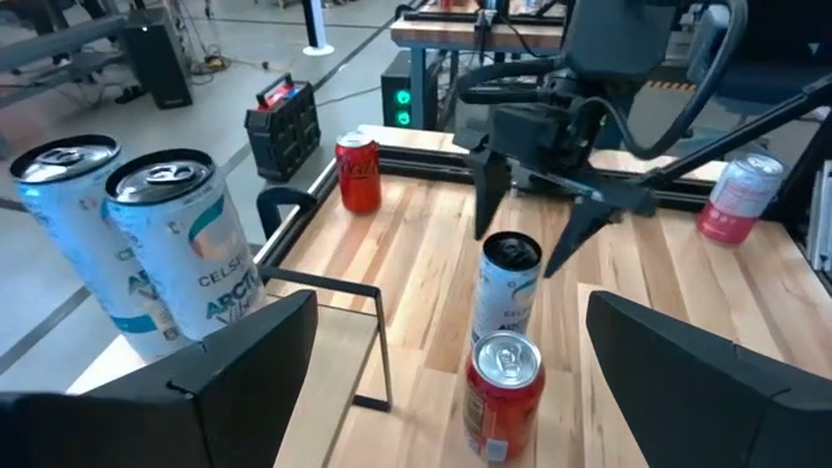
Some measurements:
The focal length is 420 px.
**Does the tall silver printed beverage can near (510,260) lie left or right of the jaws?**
Right.

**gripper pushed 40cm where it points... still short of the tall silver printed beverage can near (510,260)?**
No.

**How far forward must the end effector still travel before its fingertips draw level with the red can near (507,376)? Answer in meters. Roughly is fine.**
Roughly 0.17m.

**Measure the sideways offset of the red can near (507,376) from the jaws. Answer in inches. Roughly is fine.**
Right: 2in.

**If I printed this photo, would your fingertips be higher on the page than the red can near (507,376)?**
Yes.

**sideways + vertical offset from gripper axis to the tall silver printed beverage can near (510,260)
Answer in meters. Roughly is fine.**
Right: 0.07m, then down: 0.08m.

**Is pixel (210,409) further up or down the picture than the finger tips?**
Down.

